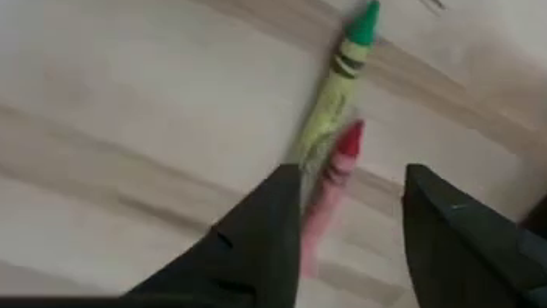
Operator: fingertips to the green crayon near 341,89, full move in tool frame pls
(Unit: centimeters) Round it.
Robot: left 0, up 1, forward 6
Operator: fingertips—the red crayon near 331,184 distance, in centimeters? Round it. Digits only.
Robot: 7
